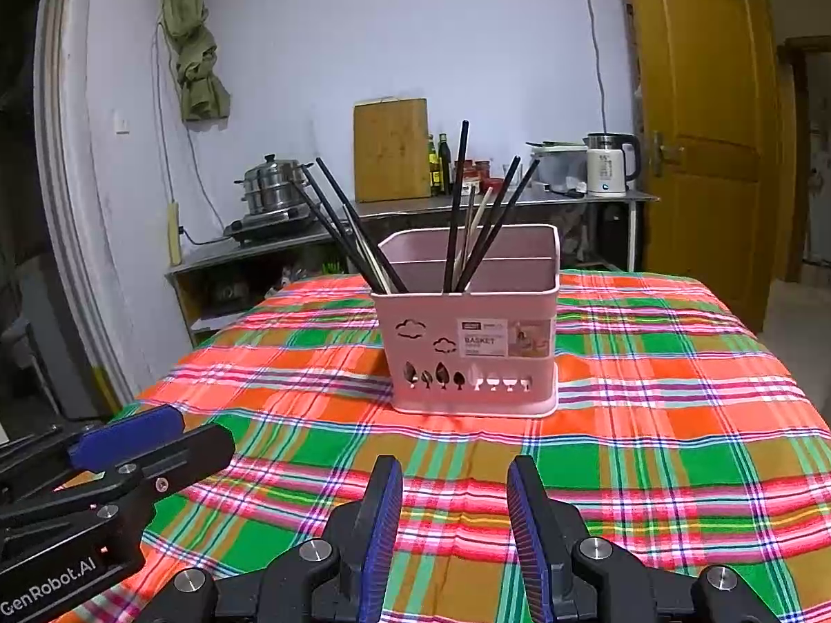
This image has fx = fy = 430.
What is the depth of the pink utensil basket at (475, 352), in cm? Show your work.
True size ≈ 14.0 cm
Edges: (379, 320), (555, 320)
Size in the image = 555 − 379 = 176 px
Depth = focal length × true size / size in the image = 430 × 14.0 / 176 = 34.2 cm
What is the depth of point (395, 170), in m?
1.649
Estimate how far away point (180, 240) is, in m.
1.342
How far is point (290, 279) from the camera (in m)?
1.464
